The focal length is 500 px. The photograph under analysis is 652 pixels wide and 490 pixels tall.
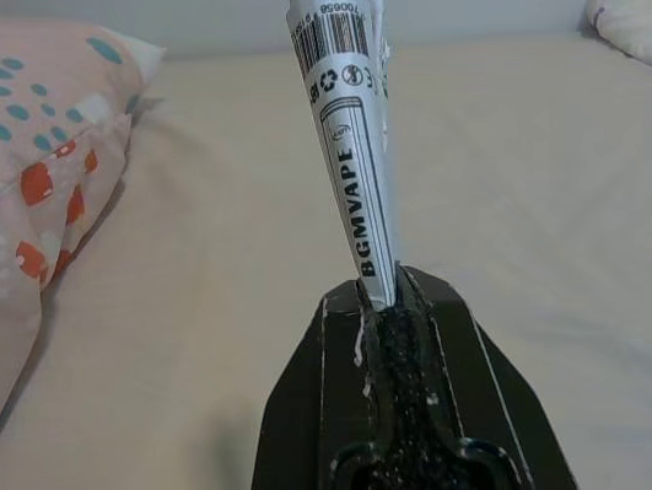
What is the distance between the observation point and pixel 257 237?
43.6 centimetres

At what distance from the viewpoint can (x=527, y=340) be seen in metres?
0.336

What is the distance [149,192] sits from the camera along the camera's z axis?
501 mm

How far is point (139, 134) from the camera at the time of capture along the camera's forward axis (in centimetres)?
60.2

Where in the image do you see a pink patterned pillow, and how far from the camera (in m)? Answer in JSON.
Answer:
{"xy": [9, 192], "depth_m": 0.325}

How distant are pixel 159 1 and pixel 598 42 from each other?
0.742m

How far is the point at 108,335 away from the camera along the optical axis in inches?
13.74

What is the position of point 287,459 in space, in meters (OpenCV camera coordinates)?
(-0.005, 0.026, 0.061)

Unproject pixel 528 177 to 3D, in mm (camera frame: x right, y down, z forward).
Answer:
(206, -69, 507)

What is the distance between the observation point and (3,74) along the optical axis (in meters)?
0.381

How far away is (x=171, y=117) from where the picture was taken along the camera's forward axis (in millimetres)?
642

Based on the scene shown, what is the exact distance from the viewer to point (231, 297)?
0.377 meters

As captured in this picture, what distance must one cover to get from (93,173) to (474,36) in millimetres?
733

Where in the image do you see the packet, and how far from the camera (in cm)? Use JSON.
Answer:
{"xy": [346, 129], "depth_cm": 8.7}

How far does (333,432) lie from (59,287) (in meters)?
0.387

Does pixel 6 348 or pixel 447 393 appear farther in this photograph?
pixel 6 348

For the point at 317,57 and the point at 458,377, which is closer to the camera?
the point at 458,377

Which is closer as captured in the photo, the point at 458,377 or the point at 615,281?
the point at 458,377

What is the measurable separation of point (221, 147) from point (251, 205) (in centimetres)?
12.9
